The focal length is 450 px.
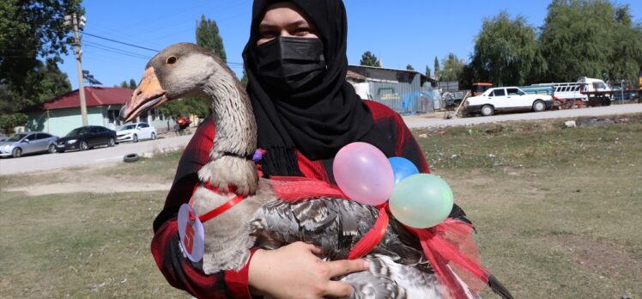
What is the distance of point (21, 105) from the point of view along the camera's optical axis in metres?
50.4

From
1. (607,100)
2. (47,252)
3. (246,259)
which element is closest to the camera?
(246,259)

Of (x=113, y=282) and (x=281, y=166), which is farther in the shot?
(x=113, y=282)

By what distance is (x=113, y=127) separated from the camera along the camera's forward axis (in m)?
41.2

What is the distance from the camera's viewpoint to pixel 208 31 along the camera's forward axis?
51938mm

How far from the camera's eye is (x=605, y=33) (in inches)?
1730

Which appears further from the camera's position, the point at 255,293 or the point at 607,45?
the point at 607,45

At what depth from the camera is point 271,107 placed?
2.04 m

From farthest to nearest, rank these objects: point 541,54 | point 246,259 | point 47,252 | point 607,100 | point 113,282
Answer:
point 541,54 > point 607,100 > point 47,252 > point 113,282 > point 246,259

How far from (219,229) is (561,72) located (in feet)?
161

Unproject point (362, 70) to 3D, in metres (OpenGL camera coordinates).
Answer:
(3.85, 7.26, -41.28)

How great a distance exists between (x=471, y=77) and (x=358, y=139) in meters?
48.9

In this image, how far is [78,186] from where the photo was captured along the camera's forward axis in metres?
11.6

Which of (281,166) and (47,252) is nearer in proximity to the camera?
(281,166)

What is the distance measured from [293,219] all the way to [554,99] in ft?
110

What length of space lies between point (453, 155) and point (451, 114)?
1991 centimetres

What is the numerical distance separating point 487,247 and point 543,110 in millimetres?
27073

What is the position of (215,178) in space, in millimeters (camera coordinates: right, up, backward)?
(-395, -107, -1661)

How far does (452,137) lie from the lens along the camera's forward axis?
58.2 feet

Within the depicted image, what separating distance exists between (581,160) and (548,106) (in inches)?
806

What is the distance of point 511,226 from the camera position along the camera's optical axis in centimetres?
619

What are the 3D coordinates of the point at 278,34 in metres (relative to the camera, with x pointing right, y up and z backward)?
(-0.20, 0.54, -2.12)

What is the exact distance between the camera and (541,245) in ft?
17.6
